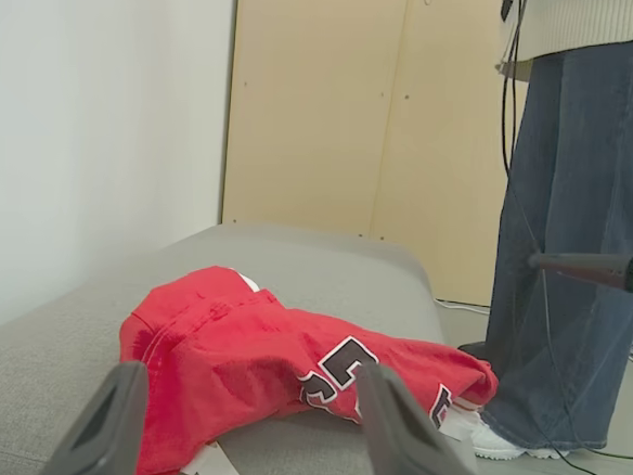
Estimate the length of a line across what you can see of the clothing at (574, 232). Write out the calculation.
Real size ≈ 74.3 cm
Endpoints: (519, 446), (623, 44)
Apparent size = √((623 − 519)² + (446 − 44)²) = 415 px
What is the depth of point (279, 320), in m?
0.435
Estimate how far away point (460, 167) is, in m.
1.897
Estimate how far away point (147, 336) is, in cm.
42.0
